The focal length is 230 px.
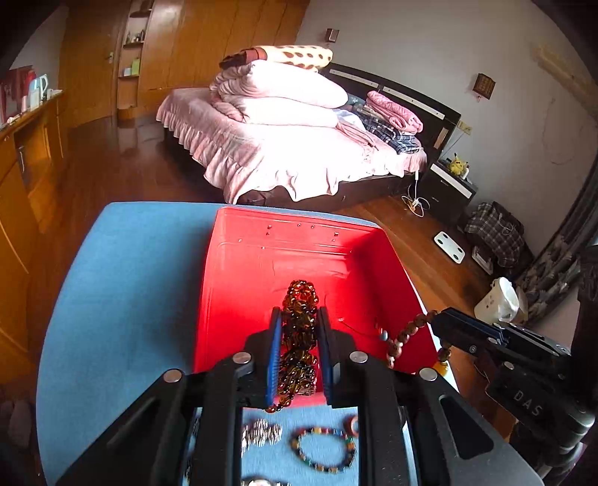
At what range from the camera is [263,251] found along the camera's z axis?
33.9 cm

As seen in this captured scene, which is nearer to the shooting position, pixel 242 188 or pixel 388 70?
pixel 242 188

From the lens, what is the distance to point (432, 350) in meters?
0.214

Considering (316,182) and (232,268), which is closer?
(232,268)

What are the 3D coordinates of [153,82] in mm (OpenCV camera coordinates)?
(-1833, -2168, 1828)

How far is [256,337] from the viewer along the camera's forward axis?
3.74 inches

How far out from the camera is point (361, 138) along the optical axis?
1.236m

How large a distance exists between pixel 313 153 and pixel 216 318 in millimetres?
895

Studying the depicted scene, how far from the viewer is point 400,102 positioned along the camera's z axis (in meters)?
1.918

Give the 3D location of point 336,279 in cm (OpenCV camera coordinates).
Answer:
(5.6, 3.7, 33.9)

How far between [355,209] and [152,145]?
6.228ft

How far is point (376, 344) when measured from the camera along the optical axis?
276mm

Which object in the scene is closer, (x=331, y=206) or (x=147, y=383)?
(x=147, y=383)

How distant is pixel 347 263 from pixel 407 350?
6.69 inches

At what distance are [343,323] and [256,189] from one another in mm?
722

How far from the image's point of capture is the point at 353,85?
2.207 m

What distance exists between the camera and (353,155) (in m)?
1.143

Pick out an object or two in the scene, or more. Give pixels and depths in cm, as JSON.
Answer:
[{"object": "blue counter", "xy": [123, 269], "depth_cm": 24.6}, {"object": "red tin", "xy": [239, 284], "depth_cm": 28.8}]
